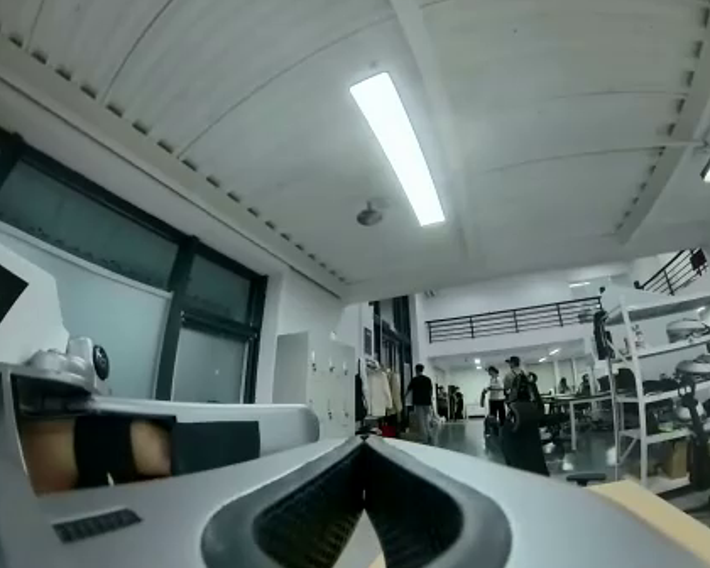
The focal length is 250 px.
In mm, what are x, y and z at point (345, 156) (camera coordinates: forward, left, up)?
(1752, 71, 913)

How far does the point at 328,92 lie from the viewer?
132.4cm

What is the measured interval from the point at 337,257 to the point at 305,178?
3.998 feet

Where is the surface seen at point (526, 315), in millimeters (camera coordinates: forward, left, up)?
(4692, -3599, -594)

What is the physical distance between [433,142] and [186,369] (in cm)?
256.5

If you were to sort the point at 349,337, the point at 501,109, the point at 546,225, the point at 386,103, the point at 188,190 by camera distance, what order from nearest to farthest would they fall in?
the point at 386,103 < the point at 501,109 < the point at 188,190 < the point at 546,225 < the point at 349,337

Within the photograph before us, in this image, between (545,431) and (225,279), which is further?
(545,431)

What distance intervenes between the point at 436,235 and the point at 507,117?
135.7 cm

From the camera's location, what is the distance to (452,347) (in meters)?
5.192

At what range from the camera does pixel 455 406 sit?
5.548 meters

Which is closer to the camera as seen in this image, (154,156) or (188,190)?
(154,156)

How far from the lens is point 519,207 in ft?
6.772

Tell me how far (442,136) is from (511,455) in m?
1.812

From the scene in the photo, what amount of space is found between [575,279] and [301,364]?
6.076 metres

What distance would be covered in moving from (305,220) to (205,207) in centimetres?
89.6

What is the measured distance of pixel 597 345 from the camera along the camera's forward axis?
6.576 ft

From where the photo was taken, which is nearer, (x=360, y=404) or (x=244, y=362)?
(x=244, y=362)

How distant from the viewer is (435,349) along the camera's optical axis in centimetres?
534.2

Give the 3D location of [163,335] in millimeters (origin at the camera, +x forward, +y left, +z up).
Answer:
(1759, 1539, -376)

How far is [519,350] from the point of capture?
15.337 feet

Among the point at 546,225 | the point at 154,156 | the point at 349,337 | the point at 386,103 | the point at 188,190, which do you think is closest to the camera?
the point at 386,103

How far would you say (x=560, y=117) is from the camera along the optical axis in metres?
1.250

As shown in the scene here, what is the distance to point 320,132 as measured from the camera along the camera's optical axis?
5.166ft
